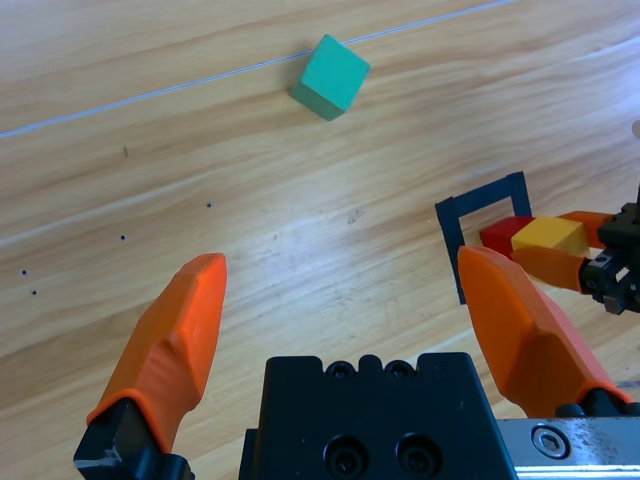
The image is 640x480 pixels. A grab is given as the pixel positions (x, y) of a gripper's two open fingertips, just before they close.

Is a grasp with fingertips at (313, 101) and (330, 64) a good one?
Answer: No

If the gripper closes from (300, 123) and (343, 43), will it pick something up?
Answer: Yes

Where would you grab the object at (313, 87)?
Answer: [[289, 60], [357, 106]]

